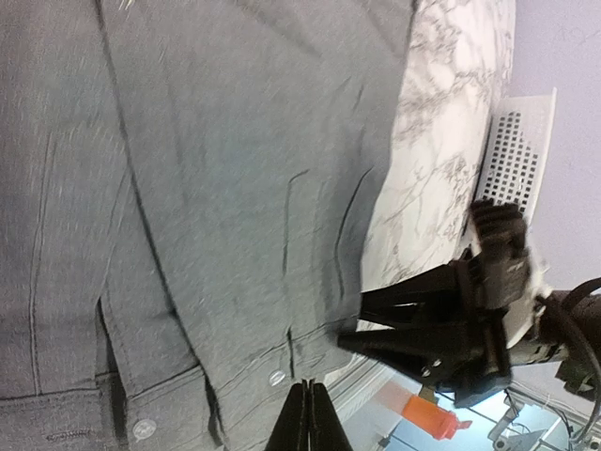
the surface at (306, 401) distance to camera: 7.9 centimetres
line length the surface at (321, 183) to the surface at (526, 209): 39.6 centimetres
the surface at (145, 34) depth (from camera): 7.9 centimetres
